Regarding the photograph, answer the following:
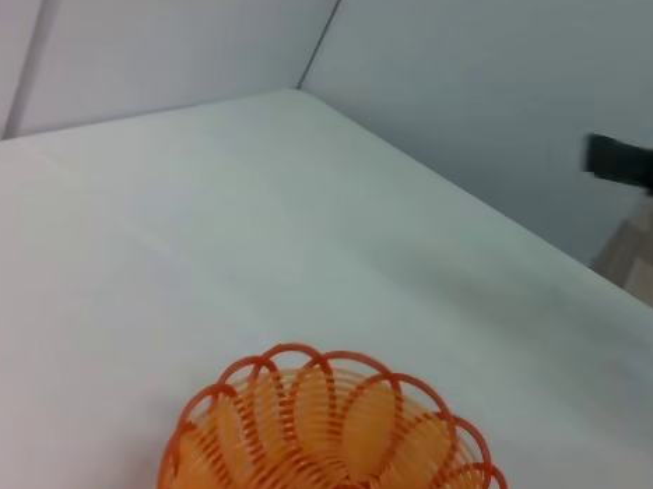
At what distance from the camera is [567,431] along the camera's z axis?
0.55 meters

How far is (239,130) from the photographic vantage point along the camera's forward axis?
0.74m

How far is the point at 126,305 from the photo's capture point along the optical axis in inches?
18.07

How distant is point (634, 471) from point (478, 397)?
11.1cm

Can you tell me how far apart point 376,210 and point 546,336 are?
175 millimetres

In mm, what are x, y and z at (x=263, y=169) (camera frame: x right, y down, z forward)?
(-51, -60, 689)

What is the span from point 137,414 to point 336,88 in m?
0.58

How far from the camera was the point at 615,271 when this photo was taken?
287.4 centimetres

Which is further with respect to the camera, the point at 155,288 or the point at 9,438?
the point at 155,288

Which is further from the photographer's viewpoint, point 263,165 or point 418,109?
point 418,109

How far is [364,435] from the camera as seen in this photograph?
1.334 ft

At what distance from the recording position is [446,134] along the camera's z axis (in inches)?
34.91

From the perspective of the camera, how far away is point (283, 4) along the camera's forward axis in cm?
76.9

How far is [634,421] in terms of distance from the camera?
0.60 m

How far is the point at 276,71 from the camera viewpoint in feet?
2.77

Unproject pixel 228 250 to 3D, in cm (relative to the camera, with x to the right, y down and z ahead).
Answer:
(-6.3, 0.4, 55.3)

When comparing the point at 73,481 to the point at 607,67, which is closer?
the point at 73,481

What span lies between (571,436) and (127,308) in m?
0.29

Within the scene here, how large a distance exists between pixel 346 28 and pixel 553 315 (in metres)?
0.38

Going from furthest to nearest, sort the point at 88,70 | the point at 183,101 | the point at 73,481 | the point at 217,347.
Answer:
the point at 183,101
the point at 88,70
the point at 217,347
the point at 73,481

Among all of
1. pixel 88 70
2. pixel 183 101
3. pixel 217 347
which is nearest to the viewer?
pixel 217 347

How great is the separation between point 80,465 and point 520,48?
0.63 metres

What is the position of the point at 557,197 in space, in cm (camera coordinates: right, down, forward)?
(23.9, -4.9, 87.5)
